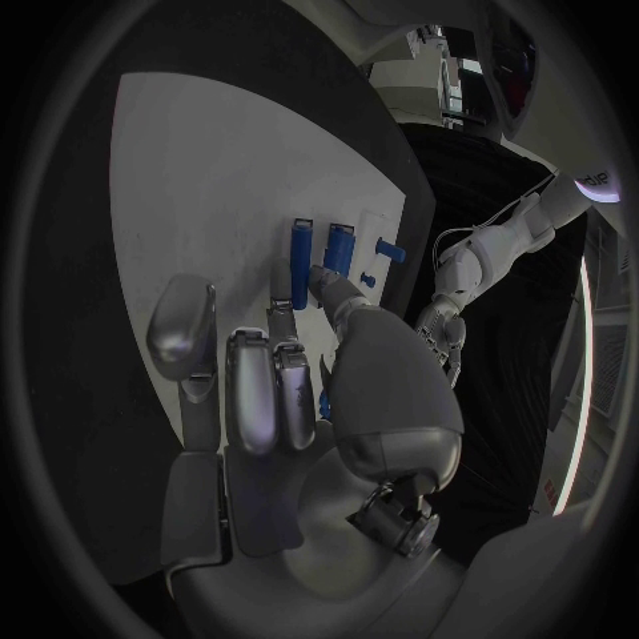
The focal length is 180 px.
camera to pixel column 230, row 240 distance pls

10.5 cm

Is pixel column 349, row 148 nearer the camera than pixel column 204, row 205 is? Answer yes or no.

no

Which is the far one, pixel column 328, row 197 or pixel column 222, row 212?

pixel column 328, row 197

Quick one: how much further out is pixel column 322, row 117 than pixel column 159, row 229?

4.6 cm

